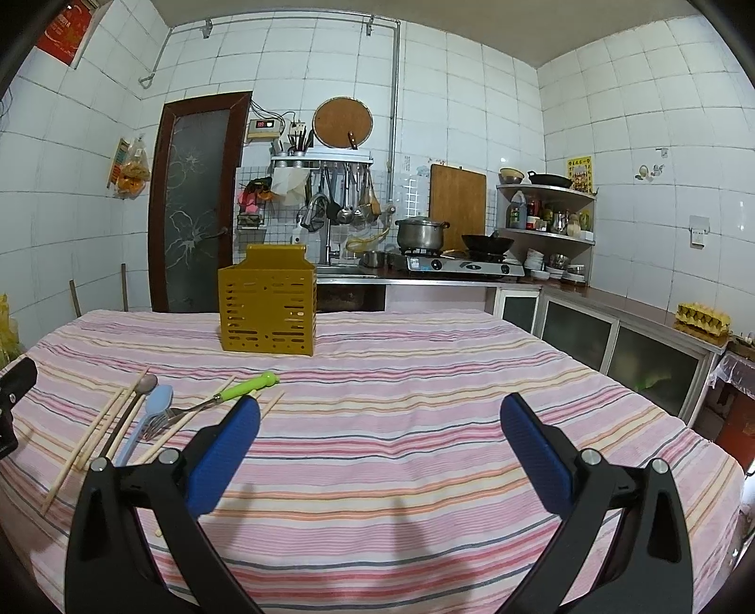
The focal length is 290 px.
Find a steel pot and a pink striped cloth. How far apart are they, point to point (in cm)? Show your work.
Steel pot: at (418, 233), depth ≈ 140.6 cm
Pink striped cloth: at (381, 489), depth ≈ 18.9 cm
Offset across the image ≈ 55.1 cm
Depth offset = 140.6 − 18.9 = 121.7 cm
Straight-line distance = √(offset across the image² + depth offset²) = √(55.1² + 121.7²) = 133.6 cm
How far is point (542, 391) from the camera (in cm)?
32.3
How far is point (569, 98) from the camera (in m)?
1.45
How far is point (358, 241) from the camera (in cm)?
168.1
